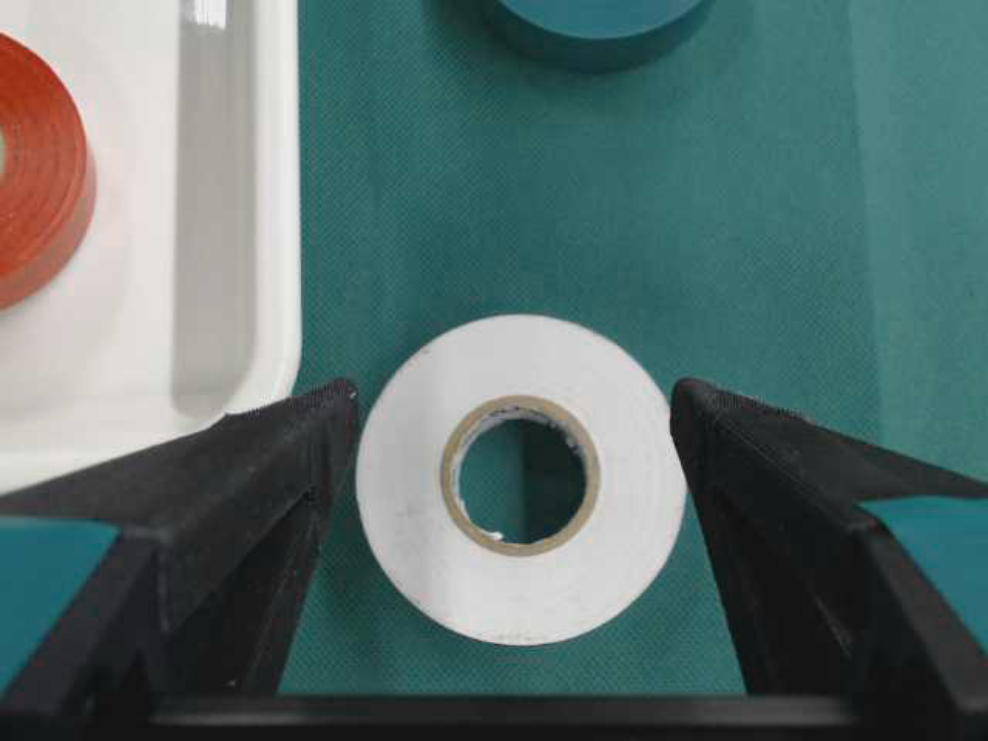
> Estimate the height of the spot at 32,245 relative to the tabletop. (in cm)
2.4 cm
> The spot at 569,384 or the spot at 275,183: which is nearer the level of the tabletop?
The spot at 569,384
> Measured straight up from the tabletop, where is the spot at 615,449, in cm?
1.9 cm
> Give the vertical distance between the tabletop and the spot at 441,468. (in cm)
1.8 cm
